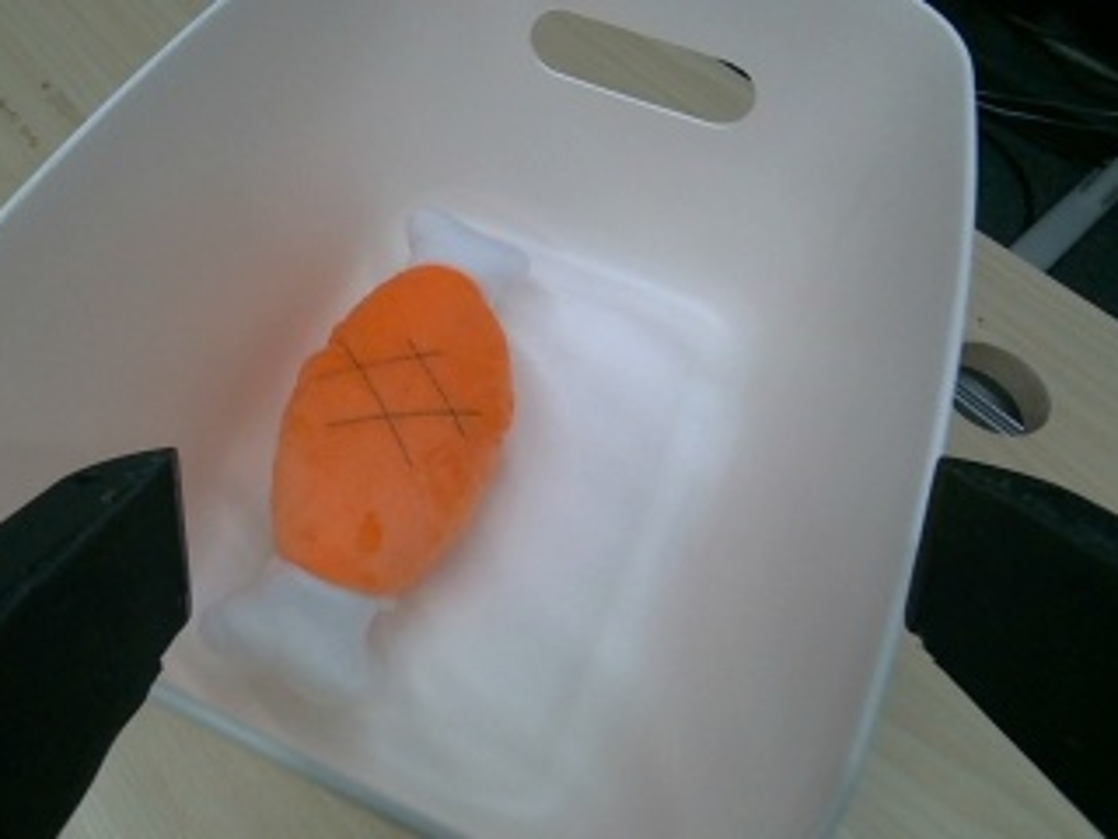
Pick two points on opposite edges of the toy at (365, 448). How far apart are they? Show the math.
Physical size ≈ 6.8 cm
Opposite edges: (287, 412), (477, 501)
Size in pixels = √((477 - 287)² + (501 - 412)²) = 210 px
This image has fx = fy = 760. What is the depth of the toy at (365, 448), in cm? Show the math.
Distance = focal length × physical size / size in pixels = 760 × 6.8 / 210 = 24.6 cm
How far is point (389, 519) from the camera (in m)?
0.232
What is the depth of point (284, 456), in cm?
24.3
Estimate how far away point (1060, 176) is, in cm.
151.7
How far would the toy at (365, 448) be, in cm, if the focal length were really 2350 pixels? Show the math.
Distance = focal length × physical size / size in pixels = 2350 × 6.8 / 210 = 76.1 cm
